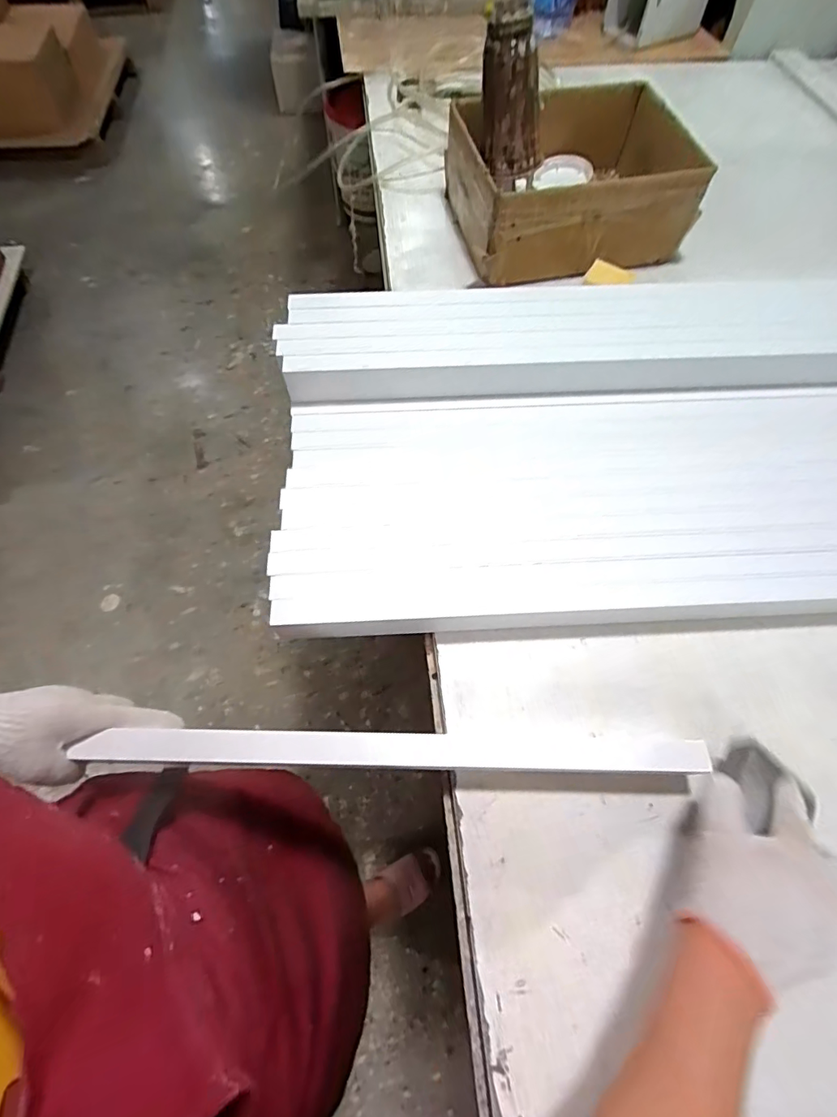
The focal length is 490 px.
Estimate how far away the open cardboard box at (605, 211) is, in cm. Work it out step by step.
Opposite edges: (444, 172), (716, 172)
Real size ≈ 41.4 cm
Size in pixels = 716 - 444 = 272 px
Distance = focal length · real size / size in pixels = 490 · 41.4 / 272 = 74.6 cm
